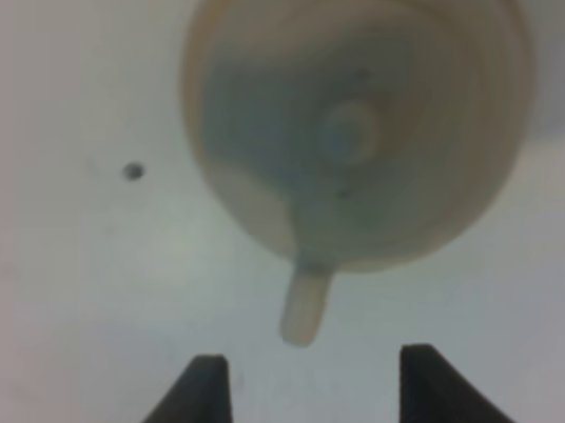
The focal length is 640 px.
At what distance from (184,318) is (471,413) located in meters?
0.16

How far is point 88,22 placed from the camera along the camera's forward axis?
213mm

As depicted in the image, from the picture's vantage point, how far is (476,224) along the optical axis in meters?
0.22

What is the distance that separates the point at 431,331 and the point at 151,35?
0.466ft

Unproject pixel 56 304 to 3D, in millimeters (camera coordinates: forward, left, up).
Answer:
(244, 85, -35)

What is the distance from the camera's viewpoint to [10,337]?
250 millimetres

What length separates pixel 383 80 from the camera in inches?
8.04

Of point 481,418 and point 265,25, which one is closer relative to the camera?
point 481,418

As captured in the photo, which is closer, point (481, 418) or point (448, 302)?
point (481, 418)

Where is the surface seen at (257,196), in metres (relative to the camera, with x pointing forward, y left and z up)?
(0.223, 0.009, 0.005)

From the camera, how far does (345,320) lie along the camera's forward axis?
9.24 inches

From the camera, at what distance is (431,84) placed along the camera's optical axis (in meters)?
0.20

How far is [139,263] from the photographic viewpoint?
0.773ft

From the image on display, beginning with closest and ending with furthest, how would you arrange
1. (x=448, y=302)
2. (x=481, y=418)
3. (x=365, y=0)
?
(x=481, y=418), (x=365, y=0), (x=448, y=302)

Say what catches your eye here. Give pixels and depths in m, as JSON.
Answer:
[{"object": "loop handle", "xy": [304, 303], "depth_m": 0.234}]

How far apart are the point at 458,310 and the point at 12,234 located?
164 mm

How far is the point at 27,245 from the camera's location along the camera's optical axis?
23.8 cm

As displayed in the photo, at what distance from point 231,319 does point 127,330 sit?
41mm
